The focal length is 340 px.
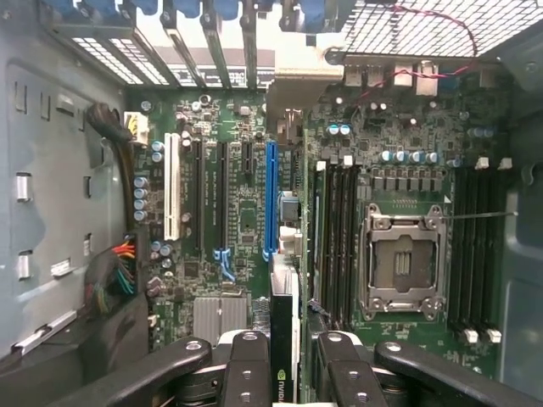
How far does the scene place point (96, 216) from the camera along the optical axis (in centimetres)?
23.4

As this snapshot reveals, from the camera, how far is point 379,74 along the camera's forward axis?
10.47 inches

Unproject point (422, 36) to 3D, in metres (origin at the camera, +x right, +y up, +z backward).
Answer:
(0.098, 0.110, -0.214)

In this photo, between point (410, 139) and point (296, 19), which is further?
point (410, 139)

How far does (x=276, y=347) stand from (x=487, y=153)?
268 millimetres

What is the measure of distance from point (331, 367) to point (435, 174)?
247mm

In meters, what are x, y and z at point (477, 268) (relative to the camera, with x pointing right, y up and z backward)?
(0.181, -0.054, -0.291)

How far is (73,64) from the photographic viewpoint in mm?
199

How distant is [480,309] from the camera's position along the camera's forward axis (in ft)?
0.961

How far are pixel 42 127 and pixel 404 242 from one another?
27.1 cm

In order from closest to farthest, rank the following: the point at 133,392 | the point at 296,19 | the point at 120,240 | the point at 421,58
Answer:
the point at 133,392
the point at 296,19
the point at 421,58
the point at 120,240

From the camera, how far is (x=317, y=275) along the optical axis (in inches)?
10.89

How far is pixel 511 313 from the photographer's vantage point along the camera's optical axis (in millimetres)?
285

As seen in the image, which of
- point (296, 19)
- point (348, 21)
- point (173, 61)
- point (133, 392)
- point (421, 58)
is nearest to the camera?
point (133, 392)

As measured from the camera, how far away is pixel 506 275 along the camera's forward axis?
0.951ft

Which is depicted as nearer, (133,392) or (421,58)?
(133,392)

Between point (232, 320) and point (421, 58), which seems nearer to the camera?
point (421, 58)

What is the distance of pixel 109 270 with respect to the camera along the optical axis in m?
0.225

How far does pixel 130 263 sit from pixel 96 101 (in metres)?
0.121

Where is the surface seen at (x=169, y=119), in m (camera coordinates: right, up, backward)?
(-0.085, 0.074, -0.278)

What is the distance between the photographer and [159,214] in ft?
0.923

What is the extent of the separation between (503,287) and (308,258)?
0.175 m

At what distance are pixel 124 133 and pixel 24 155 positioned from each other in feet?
0.248
